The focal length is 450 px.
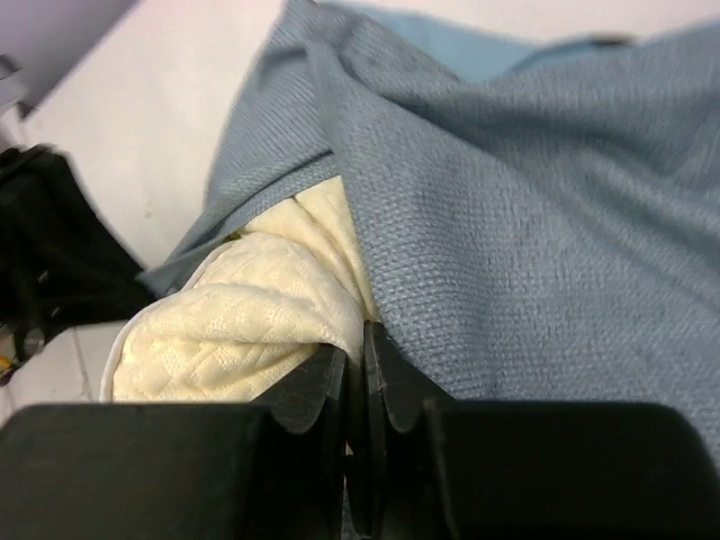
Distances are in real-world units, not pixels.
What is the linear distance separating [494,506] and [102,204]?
556 millimetres

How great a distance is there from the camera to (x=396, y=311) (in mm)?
137

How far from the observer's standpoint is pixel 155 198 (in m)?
0.467

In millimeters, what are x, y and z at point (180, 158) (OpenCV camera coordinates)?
(-185, -122, 465)

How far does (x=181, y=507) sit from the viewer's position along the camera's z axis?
0.030 meters

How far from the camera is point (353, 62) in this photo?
19.1 centimetres

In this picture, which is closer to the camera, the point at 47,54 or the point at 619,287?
the point at 619,287

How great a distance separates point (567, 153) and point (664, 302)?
78 millimetres

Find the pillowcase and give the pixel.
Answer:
[529,259]

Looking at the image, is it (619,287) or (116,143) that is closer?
(619,287)

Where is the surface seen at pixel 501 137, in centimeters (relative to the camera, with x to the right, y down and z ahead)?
(6.7, -6.2, 20.1)

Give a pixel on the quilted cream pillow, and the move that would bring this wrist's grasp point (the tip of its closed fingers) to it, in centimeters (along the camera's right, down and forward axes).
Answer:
(225, 326), offset (-3.6, -0.6, -2.8)

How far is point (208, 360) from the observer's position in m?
0.124

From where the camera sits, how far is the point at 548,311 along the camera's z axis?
0.596ft

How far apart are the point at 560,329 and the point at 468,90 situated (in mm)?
110

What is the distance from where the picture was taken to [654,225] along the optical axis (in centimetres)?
20.1

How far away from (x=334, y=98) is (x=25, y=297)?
216 millimetres

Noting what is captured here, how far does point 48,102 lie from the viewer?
0.585m

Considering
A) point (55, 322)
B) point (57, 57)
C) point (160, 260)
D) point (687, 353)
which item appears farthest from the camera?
point (57, 57)
